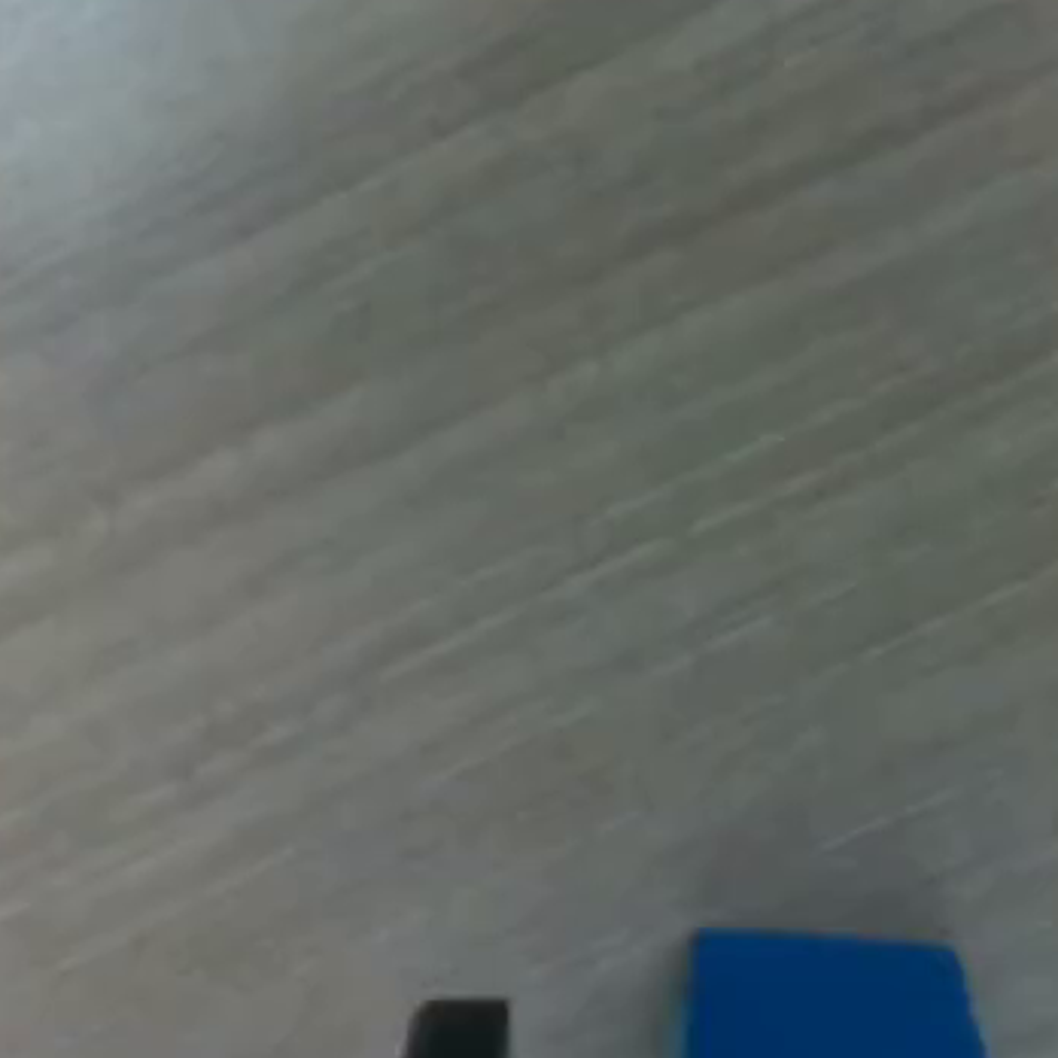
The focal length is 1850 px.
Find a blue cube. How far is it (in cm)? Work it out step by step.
Position in the image: (816, 1029)
Opposite edges: (688, 1026), (974, 1026)
Size in the image = 974 - 688 = 286 px
Actual size ~ 2.5 cm
Depth = focal length * actual size / size in the image = 1850 * 2.5 / 286 = 16.2 cm
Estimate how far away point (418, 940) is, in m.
0.18
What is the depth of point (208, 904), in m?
0.18
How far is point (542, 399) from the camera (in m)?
0.17
